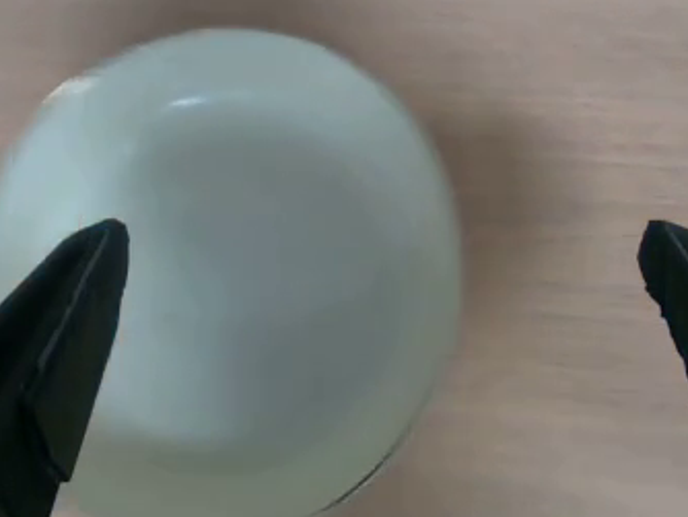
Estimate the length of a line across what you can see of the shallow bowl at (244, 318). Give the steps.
Actual size: about 15.1 cm
Edges: (111, 58), (338, 502)
Apparent size = sqrt((338 - 111)^2 + (502 - 58)^2) = 499 px
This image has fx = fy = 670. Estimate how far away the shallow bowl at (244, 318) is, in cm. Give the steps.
Distance = focal length * actual size / apparent size = 670 * 15.1 / 499 = 20.3 cm
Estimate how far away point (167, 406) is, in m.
0.22
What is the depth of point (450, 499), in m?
0.20
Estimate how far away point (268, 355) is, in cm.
21.2
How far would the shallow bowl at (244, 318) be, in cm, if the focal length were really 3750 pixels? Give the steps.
Distance = focal length * actual size / apparent size = 3750 * 15.1 / 499 = 113.5 cm
